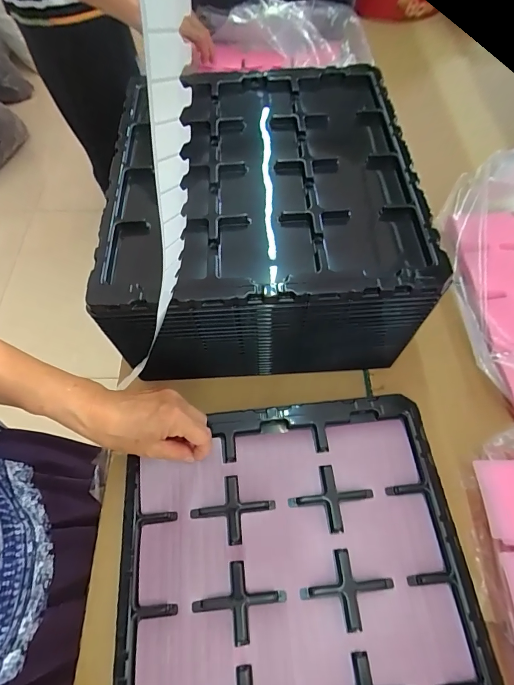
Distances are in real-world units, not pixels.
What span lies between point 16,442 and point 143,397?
0.21 m

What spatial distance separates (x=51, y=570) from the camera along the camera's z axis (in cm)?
39.4

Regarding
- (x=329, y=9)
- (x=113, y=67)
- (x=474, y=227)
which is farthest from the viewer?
(x=113, y=67)

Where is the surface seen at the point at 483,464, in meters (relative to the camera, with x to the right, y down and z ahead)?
(0.227, 0.122, 0.376)

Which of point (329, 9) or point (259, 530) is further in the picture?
point (329, 9)

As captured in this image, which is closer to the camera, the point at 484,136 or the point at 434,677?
the point at 434,677

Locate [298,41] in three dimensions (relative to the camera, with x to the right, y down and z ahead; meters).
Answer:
(0.074, -0.544, 0.678)

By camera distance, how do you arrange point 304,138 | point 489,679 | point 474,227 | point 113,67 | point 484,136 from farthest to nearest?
point 484,136, point 113,67, point 474,227, point 304,138, point 489,679

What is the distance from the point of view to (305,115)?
1.489 ft

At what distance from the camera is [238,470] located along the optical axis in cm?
41.9

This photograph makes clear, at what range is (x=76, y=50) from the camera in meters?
0.94

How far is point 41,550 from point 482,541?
1.462 feet

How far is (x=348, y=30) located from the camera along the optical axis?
2.190ft

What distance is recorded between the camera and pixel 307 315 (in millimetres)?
364

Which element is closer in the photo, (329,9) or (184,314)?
(184,314)

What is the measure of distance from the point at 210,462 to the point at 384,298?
25.5 centimetres

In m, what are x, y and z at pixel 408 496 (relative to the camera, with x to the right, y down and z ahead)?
(0.161, 0.163, 0.398)

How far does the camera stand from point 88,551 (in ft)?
1.56

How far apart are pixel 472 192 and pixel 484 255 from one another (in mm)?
93

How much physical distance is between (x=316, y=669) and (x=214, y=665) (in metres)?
0.09

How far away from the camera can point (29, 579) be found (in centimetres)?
35.2

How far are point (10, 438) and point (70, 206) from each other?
1.74m

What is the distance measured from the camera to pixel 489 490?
0.36m
